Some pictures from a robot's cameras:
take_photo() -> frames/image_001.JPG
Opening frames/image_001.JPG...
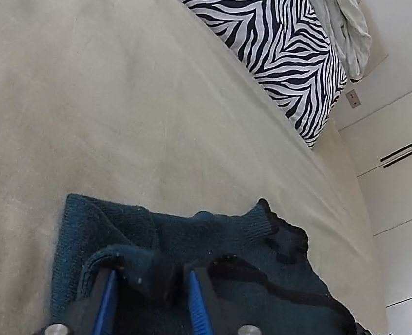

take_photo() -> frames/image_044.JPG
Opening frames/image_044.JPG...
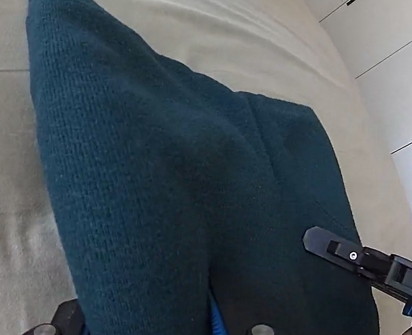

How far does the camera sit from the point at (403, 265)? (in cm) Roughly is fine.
Somewhere near 14 cm.
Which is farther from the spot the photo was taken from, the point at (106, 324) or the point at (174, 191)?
the point at (174, 191)
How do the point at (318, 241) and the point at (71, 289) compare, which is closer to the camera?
It's the point at (71, 289).
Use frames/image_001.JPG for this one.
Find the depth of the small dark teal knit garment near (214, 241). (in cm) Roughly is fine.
Maybe 22 cm.
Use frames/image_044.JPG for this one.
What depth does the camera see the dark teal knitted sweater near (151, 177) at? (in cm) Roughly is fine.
It's 9 cm away.
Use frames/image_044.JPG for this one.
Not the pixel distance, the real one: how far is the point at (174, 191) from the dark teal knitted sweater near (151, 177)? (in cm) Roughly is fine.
Around 1 cm.
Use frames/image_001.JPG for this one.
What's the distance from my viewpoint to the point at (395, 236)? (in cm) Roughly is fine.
The camera is 156 cm from the point at (395, 236).
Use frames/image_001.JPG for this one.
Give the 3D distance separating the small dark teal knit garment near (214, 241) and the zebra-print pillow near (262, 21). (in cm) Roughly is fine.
Around 51 cm.
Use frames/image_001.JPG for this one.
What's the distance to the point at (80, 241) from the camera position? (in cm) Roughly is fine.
12 cm or so.
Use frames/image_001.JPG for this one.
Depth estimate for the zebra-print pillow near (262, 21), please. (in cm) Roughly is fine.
The zebra-print pillow near (262, 21) sits about 56 cm away.
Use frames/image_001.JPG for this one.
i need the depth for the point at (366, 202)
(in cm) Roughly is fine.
It's about 183 cm away.
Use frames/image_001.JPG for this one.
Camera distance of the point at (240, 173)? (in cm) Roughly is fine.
32 cm or so.
